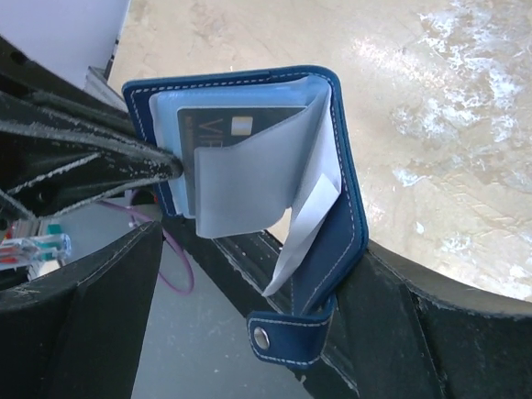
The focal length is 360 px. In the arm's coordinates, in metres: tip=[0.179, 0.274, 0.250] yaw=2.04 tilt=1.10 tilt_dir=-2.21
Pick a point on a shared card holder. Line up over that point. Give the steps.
Shared card holder: pixel (294, 165)
Going straight down, the gripper lands at: (415, 213)
Error right in the picture ≈ 0.010 m (measured parallel to the ground, though from here the point appears left of the landing spot)
Error up in the picture ≈ 0.026 m
Picture right, in the arm's axes = (cos(yaw), sin(yaw)) = (cos(2.04), sin(2.04)) = (-0.452, 0.892)
Picture up, in the arm's axes = (-sin(yaw), cos(yaw)) = (-0.892, -0.452)
Move = error right × picture right + error up × picture up = 0.010 × (-0.452, 0.892) + 0.026 × (-0.892, -0.452) = (-0.028, -0.003) m
Goal = tip + move = (0.179, 0.274) + (-0.028, -0.003) = (0.151, 0.271) m
Length of the move = √((-0.028)² + (-0.003)²) = 0.028 m
Lined up already (within 0.02 m)? 0.028 ≥ 0.02, so no
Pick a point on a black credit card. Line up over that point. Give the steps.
Black credit card: pixel (208, 127)
Going straight down, the gripper lands at: (415, 213)
Error right in the picture ≈ -0.007 m
Error up in the picture ≈ 0.041 m
Picture right, in the arm's axes = (cos(yaw), sin(yaw)) = (cos(2.04), sin(2.04)) = (-0.452, 0.892)
Picture up, in the arm's axes = (-sin(yaw), cos(yaw)) = (-0.892, -0.452)
Move = error right × picture right + error up × picture up = -0.007 × (-0.452, 0.892) + 0.041 × (-0.892, -0.452) = (-0.033, -0.025) m
Goal = tip + move = (0.179, 0.274) + (-0.033, -0.025) = (0.146, 0.249) m
Length of the move = √((-0.033)² + (-0.025)²) = 0.041 m
Lined up already (within 0.02 m)? 0.041 ≥ 0.02, so no
